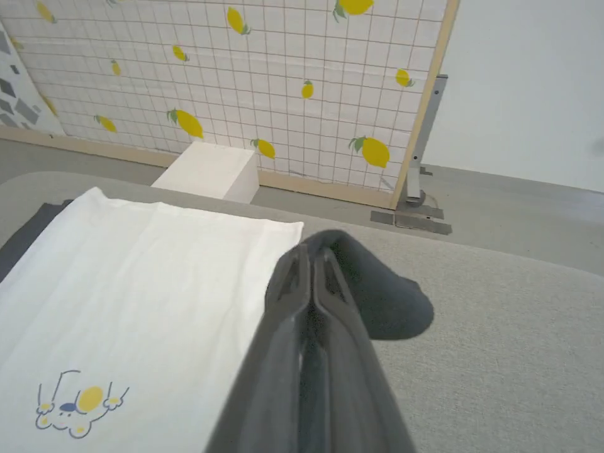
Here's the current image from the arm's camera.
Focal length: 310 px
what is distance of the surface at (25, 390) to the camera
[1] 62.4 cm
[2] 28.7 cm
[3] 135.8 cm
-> [2] 28.7 cm
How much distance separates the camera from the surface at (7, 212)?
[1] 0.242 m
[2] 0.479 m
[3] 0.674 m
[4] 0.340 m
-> [2] 0.479 m
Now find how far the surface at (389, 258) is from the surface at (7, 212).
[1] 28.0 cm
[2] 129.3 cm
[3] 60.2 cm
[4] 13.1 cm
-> [3] 60.2 cm
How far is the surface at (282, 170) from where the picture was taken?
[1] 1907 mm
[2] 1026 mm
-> [2] 1026 mm
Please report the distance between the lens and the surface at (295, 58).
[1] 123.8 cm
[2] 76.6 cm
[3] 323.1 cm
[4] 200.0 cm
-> [2] 76.6 cm
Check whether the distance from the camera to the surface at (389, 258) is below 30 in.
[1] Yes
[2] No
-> [1] Yes
